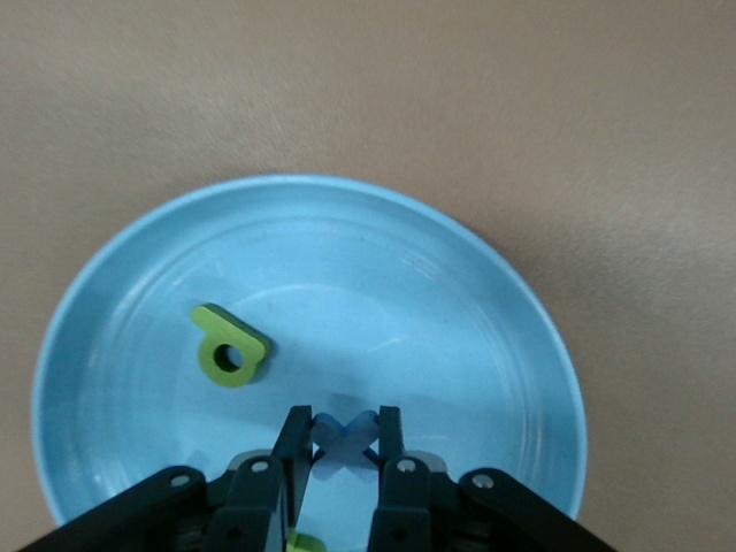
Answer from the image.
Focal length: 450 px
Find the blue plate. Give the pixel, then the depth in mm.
x=483, y=299, 159 mm
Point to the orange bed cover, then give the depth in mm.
No orange bed cover in view, so I can't say.
